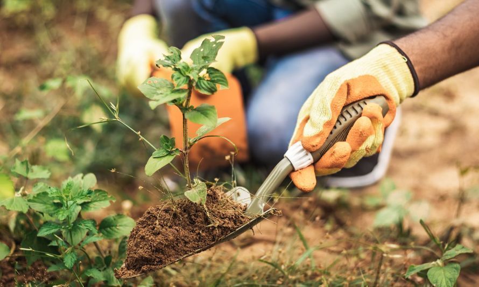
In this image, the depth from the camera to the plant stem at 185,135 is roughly 724 millimeters.
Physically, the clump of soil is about 159 millimeters in length.
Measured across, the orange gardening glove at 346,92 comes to 97 millimeters.
